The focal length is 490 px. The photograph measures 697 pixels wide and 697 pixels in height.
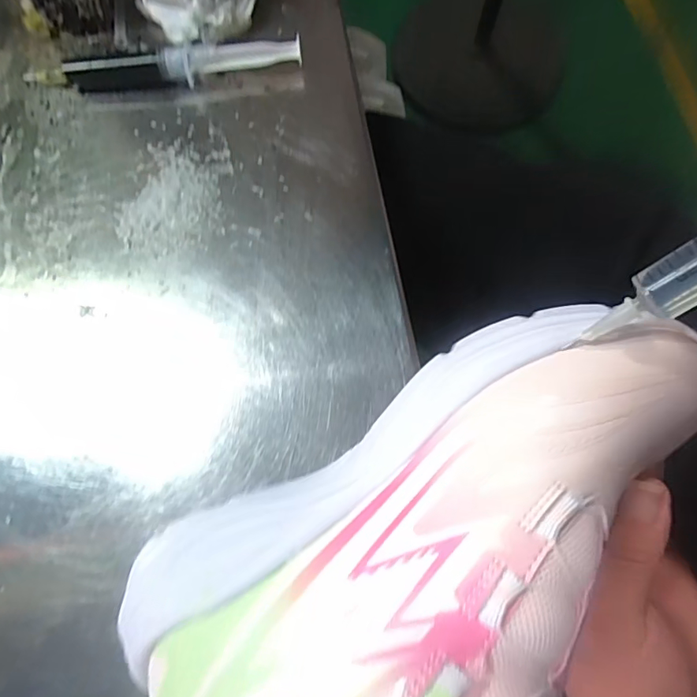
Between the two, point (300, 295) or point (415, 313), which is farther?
point (415, 313)

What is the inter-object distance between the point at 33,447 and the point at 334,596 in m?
0.19

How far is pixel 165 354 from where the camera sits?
0.877 ft

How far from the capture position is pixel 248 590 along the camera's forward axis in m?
0.16

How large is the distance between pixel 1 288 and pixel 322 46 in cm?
24.8

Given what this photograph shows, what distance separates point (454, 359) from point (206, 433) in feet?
0.47

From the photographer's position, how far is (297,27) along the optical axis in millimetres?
329

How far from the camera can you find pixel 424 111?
3.540ft

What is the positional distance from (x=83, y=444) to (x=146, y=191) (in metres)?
0.15

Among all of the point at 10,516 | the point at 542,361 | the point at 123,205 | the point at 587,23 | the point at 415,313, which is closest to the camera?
the point at 542,361

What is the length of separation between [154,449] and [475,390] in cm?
17.2

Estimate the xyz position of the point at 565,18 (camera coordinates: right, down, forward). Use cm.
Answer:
(58.0, -88.1, 130.7)

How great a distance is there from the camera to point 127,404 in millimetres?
260

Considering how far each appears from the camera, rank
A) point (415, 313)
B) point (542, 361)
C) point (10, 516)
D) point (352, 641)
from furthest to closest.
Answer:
point (415, 313), point (10, 516), point (542, 361), point (352, 641)

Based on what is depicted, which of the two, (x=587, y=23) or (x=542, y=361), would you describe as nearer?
(x=542, y=361)

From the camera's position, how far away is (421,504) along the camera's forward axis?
0.15 metres

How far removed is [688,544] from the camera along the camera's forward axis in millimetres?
220

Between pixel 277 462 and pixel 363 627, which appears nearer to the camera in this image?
pixel 363 627

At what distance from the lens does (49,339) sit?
0.880 ft

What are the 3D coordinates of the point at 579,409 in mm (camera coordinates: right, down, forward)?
(72, 19, 152)

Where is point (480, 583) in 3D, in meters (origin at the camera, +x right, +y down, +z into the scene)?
(0.036, 0.064, 0.134)

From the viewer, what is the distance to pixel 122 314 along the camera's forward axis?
27.1 centimetres

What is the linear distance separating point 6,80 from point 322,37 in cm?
20.2
